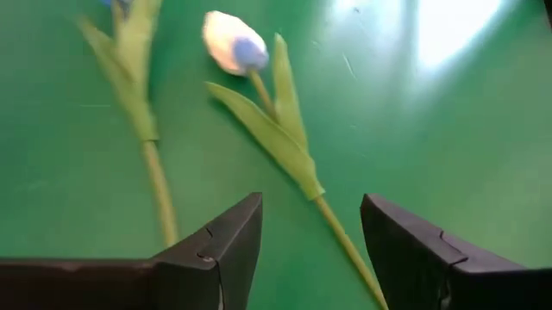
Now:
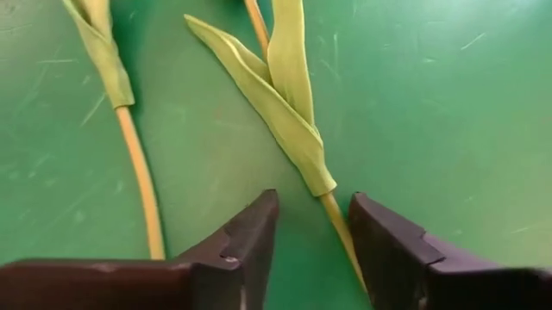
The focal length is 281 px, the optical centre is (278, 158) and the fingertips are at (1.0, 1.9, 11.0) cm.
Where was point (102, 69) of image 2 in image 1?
[135, 113]
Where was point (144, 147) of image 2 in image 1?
[164, 170]
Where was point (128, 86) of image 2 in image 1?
[156, 127]
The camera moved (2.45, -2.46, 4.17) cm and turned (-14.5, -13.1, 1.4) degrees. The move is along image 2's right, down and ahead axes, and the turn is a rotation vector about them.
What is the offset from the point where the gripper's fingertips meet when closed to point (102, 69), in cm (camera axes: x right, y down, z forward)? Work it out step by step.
In image 1: (135, 113)
Lens distortion: small
With the camera's turn undone = (135, 113) rotated by (14.5, 13.1, -1.4) degrees = (200, 45)
Shift in x = 200 - 102 = 98 px
Pixels from centre = 200 - 278 = -78 px
Depth = (focal length * move right - pixels from centre * move ahead) / shift = (281 * 2.45 - (-78) * 4.17) / 98 = (688.45 - (-325.26)) / 98 = 1013.71 / 98 = 10.3 cm
Right of the camera: about -6.6 cm
Down from the camera: about -3.3 cm
From the fingertips = (right, down, depth) - fingertips = (-6.6, -3.3, 10.3) - (1.0, 1.9, 11.0) = (-7.6, -5.2, -0.7) cm
Between the fingers? no
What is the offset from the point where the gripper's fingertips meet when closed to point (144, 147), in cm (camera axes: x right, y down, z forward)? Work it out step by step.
In image 1: (164, 170)
Lens distortion: small
With the camera's turn undone = (164, 170) rotated by (14.5, 13.1, -1.4) degrees = (232, 101)
Shift in x = 232 - 144 = 88 px
Pixels from centre = 232 - 278 = -46 px
Depth = (focal length * move right - pixels from centre * move ahead) / shift = (281 * 2.45 - (-46) * 4.17) / 88 = (688.45 - (-191.82)) / 88 = 880.27 / 88 = 10.0 cm
Right of the camera = (x - centre x) * depth / focal length = (144 - 278) * 10.0 / 281 = -4.8 cm
Down from the camera = (y - centre y) * depth / focal length = (147 - 158) * 10.0 / 281 = -0.4 cm
From the fingertips = (right, down, depth) - fingertips = (-4.8, -0.4, 10.0) - (1.0, 1.9, 11.0) = (-5.8, -2.3, -1.0) cm
Between the fingers? no
